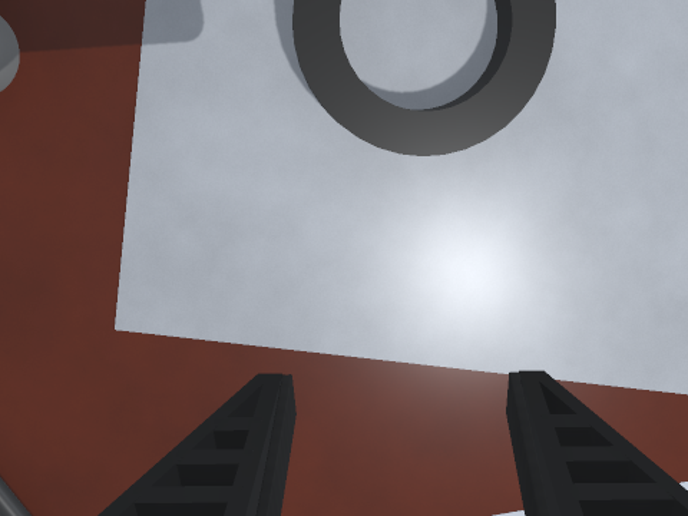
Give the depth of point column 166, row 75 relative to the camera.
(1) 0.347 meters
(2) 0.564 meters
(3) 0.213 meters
(1) 0.347 meters

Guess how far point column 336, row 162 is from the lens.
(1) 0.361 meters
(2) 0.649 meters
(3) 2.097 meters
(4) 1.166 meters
(1) 0.361 meters

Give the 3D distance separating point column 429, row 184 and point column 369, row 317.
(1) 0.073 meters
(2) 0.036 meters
(1) 0.073 meters

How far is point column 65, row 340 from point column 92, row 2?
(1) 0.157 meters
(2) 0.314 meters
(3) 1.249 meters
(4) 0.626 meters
(1) 0.157 meters

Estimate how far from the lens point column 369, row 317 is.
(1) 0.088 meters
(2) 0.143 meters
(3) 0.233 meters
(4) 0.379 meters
(4) 0.379 meters

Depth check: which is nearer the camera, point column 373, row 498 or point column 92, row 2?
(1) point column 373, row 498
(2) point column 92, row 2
(2) point column 92, row 2

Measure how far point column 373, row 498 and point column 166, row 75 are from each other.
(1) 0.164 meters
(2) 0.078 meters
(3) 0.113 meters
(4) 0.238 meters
(4) 0.238 meters

